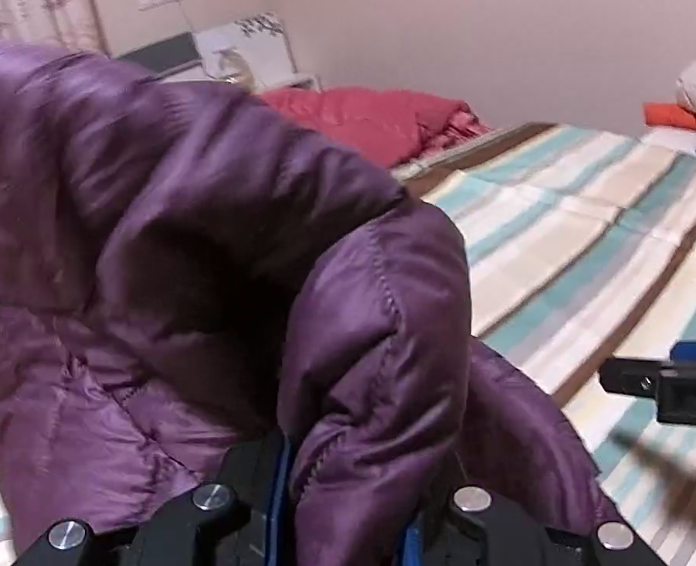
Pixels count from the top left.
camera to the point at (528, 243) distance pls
18.6 inches
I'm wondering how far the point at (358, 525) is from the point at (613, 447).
10.3 inches
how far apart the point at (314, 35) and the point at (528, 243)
86.4 inches
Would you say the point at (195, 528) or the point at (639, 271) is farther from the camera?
the point at (639, 271)
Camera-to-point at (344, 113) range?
41.5 inches
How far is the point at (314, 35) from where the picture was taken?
88.4 inches
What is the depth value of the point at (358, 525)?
3.0 inches
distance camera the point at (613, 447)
10.4 inches
